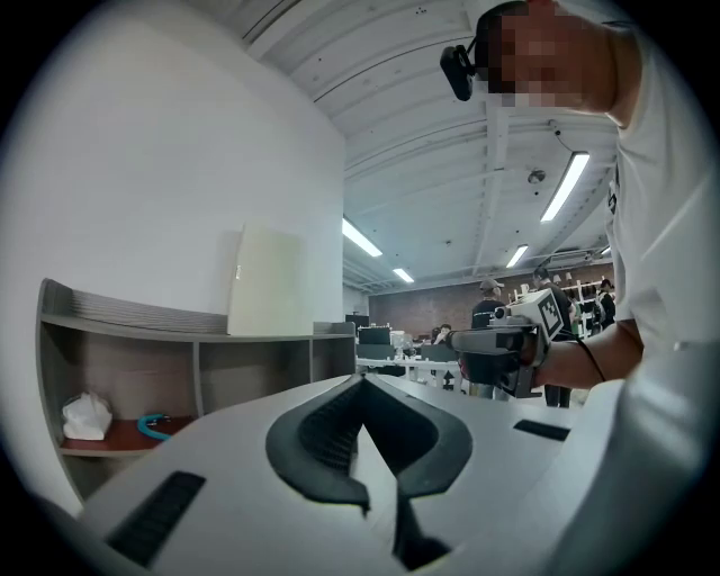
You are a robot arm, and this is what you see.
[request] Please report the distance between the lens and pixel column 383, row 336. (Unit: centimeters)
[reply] 328 cm or so.
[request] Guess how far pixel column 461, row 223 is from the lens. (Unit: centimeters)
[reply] Roughly 290 cm from the viewpoint.
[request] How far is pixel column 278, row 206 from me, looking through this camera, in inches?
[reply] 27 in.
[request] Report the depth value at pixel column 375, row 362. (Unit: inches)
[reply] About 115 in.
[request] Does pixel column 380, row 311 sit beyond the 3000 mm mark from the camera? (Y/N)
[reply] Y
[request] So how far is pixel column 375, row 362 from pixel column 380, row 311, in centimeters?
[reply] The distance is about 280 cm.
